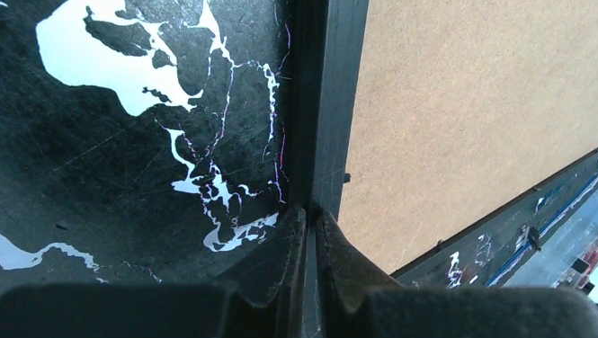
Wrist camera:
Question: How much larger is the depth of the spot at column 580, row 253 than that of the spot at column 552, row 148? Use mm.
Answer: 531

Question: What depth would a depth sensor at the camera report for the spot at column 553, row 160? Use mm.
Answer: 297

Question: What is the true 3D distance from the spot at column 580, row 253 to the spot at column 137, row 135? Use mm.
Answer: 984

